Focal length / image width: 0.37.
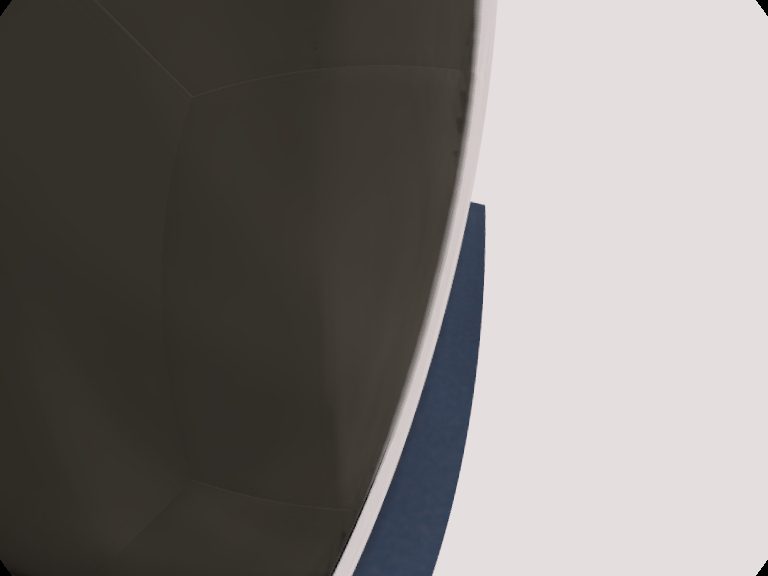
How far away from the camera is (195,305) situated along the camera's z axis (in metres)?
0.085

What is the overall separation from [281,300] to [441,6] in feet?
1.497

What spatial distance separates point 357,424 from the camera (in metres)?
0.416

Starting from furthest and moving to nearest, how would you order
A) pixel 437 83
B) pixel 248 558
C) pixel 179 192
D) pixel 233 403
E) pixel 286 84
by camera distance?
pixel 437 83
pixel 248 558
pixel 233 403
pixel 286 84
pixel 179 192

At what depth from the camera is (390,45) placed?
0.169 m

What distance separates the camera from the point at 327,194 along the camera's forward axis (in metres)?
0.159

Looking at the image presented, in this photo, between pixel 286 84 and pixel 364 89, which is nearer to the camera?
pixel 286 84

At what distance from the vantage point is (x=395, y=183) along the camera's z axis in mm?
288

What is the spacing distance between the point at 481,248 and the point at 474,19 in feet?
9.844

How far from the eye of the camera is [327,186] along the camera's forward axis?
0.156 metres

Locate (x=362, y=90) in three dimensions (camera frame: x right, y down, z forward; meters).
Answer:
(-0.014, -0.131, 0.156)

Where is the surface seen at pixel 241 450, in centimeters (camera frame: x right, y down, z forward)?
(-7.9, 9.0, 12.6)

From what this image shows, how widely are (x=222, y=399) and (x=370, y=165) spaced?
0.189 m

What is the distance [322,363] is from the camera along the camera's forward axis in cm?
21.8

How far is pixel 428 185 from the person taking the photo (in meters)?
0.493

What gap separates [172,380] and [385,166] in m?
0.232

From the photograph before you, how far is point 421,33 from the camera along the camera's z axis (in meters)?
0.224

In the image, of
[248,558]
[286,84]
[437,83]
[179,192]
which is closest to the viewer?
[179,192]

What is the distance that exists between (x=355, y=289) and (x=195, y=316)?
0.564ft

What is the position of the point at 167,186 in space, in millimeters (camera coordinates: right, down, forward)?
(-63, -30, 62)

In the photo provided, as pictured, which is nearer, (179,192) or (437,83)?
(179,192)

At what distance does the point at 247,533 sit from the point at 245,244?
20.5 cm

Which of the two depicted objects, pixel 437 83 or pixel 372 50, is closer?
pixel 372 50
